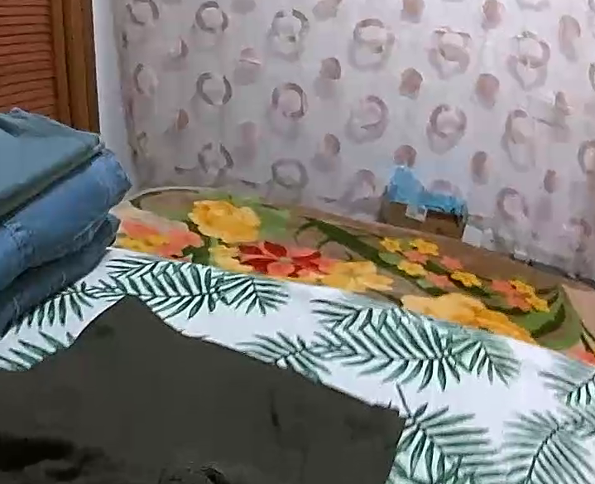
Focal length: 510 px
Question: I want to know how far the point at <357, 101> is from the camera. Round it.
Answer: Approximately 2.0 m.

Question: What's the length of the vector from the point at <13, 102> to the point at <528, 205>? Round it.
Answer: Approximately 1.7 m.

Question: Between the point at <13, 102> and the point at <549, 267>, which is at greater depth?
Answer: The point at <549, 267>.

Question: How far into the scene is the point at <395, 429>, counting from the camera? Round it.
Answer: Approximately 0.3 m.

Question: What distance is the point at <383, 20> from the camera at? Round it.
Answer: Approximately 1.8 m.

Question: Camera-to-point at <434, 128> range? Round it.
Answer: Approximately 1.9 m.

